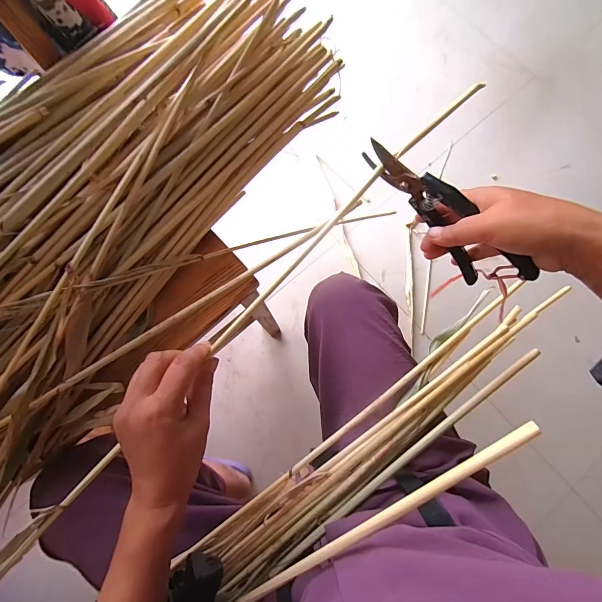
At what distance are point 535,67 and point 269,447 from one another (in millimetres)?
1424

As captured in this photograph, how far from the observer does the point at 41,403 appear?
34.9 centimetres

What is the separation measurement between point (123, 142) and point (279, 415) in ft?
2.120

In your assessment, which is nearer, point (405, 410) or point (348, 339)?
point (405, 410)

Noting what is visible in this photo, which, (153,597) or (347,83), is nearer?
(153,597)

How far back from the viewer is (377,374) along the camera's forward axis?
425mm

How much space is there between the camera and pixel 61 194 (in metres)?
0.356

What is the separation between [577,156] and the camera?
96.7 cm

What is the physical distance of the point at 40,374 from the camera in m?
0.334

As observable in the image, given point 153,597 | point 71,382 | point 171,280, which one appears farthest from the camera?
point 171,280

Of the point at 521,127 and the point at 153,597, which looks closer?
the point at 153,597

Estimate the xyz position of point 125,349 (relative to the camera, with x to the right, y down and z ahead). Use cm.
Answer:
(-19.8, 5.4, 37.5)

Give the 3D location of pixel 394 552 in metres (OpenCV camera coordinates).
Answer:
(0.074, 0.198, 0.261)

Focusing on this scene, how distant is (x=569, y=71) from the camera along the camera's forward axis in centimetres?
107.0

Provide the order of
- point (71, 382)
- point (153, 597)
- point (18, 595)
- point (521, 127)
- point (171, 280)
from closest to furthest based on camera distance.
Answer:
point (153, 597) → point (71, 382) → point (171, 280) → point (18, 595) → point (521, 127)

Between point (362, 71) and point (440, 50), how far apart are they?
0.267 m

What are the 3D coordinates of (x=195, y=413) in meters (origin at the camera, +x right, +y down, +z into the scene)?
(-0.092, 0.097, 0.287)

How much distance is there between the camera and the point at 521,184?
95.6 centimetres

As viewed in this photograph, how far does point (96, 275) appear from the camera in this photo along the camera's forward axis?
0.360m

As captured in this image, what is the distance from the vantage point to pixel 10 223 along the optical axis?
33.3cm

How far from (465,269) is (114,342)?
1.361ft

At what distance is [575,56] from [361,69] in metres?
0.707

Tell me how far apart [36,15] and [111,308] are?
13.42 inches
